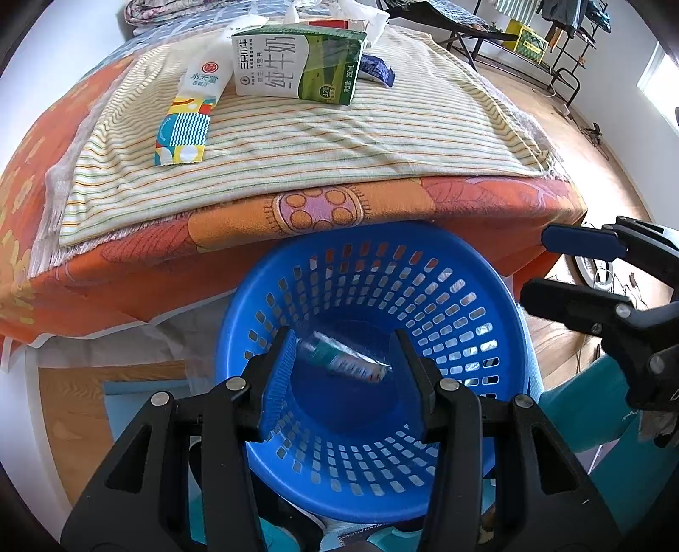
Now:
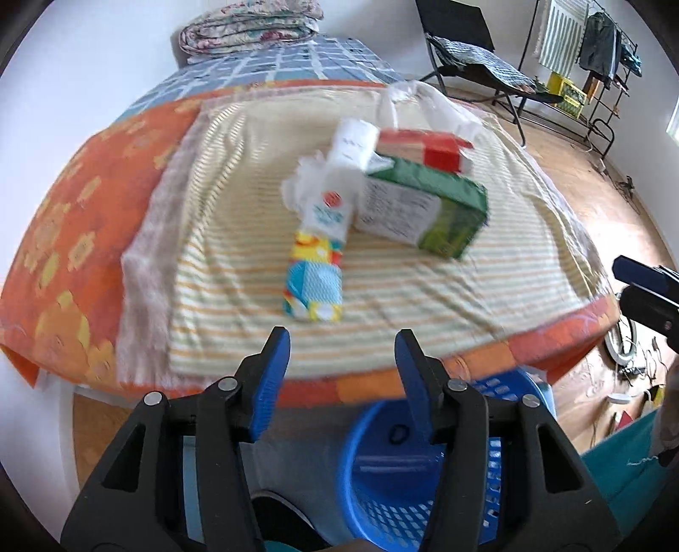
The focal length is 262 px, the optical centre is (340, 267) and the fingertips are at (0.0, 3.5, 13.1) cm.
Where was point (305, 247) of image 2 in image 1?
[178, 105]
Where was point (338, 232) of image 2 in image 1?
[212, 91]
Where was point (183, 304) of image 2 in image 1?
[78, 181]
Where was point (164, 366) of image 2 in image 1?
[57, 244]
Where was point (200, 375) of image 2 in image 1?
[81, 241]
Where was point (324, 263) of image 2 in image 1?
[193, 113]
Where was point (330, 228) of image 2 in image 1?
[204, 88]
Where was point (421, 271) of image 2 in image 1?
[301, 116]
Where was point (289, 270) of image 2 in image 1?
[161, 125]
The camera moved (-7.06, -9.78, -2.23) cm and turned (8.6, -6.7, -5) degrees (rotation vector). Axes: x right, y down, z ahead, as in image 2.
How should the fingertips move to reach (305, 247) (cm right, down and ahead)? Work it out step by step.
Same point in image 1: (178, 105)
Lens distortion: too large to triangulate
Depth by eye ≈ 20.1 cm
Right of the camera = (x − centre x) × depth / focal length = (305 − 340) × 20.1 / 262 = -2.7 cm
Down from the camera = (y − centre y) × depth / focal length = (247 − 267) × 20.1 / 262 = -1.5 cm
Offset = (right, down, depth) − fingertips = (-2.7, -1.5, 20.1) − (0.0, 3.5, 13.1) = (-2.7, -5.0, 7.0) cm
Would closing now pinch that exact spot? no
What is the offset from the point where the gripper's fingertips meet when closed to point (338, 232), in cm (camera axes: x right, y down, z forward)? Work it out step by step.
Same point in image 1: (212, 91)
Lens distortion: too large to triangulate
Depth by eye ≈ 21.2 cm
Right of the camera = (x − centre x) × depth / focal length = (338 − 340) × 21.2 / 262 = -0.2 cm
Down from the camera = (y − centre y) × depth / focal length = (232 − 267) × 21.2 / 262 = -2.8 cm
Offset = (right, down, depth) − fingertips = (-0.2, -2.8, 21.2) − (0.0, 3.5, 13.1) = (-0.2, -6.3, 8.1) cm
Would closing now pinch that exact spot? no
